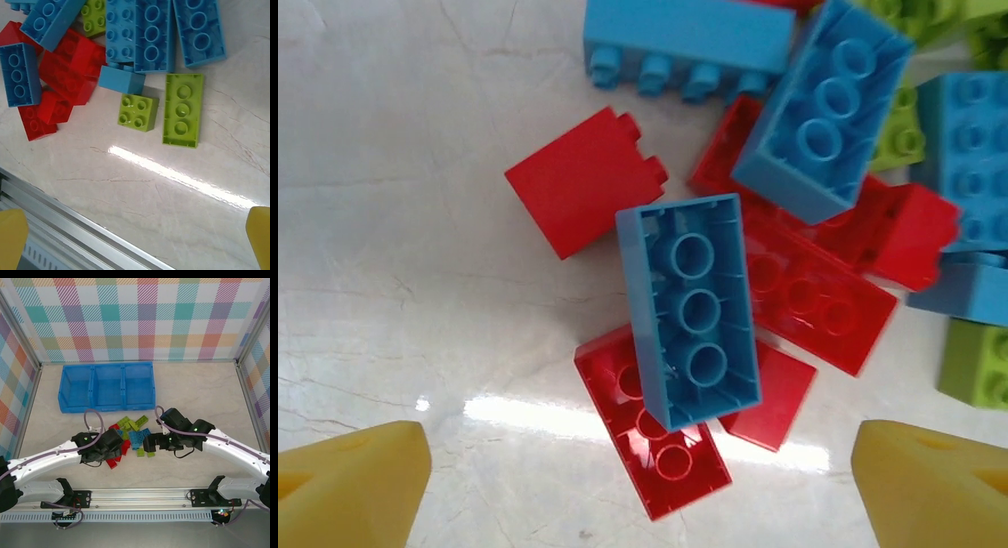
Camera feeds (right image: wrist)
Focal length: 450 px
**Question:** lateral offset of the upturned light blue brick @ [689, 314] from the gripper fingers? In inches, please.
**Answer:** Right by 0.6 inches

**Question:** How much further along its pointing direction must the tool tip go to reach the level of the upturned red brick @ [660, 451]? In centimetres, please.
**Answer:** 4.4 centimetres

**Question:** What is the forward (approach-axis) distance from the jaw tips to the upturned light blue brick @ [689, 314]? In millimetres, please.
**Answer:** 47 millimetres

